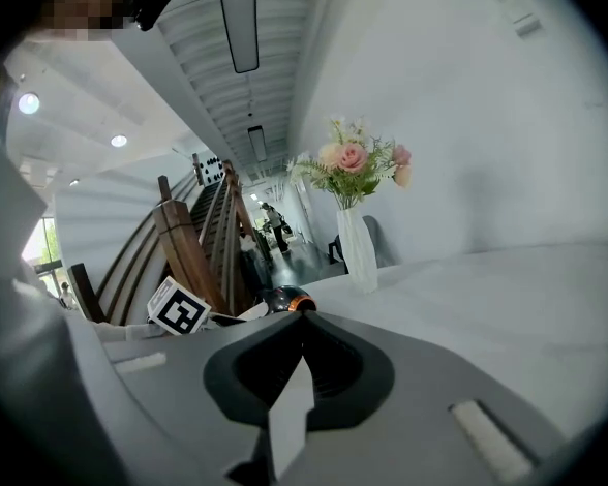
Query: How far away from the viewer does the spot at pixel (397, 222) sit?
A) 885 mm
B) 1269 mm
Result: A
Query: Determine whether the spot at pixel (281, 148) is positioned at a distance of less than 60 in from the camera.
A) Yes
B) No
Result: B
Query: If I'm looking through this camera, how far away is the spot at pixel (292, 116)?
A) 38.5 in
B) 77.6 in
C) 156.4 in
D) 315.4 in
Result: B
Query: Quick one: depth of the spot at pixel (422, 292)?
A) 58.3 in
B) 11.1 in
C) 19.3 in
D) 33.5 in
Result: B
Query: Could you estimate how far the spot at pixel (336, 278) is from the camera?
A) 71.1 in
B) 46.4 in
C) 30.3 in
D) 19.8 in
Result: D
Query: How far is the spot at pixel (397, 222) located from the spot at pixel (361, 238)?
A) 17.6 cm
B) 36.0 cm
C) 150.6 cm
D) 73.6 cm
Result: D
